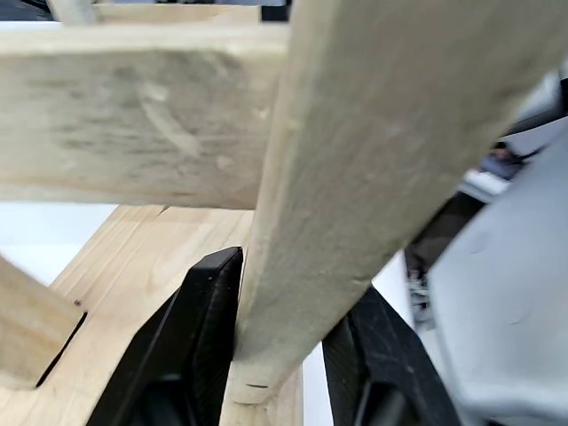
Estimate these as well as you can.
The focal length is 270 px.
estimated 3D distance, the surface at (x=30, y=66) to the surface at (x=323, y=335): 7.2 cm
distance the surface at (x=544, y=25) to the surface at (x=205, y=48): 3.6 cm
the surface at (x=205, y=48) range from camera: 3.4 cm
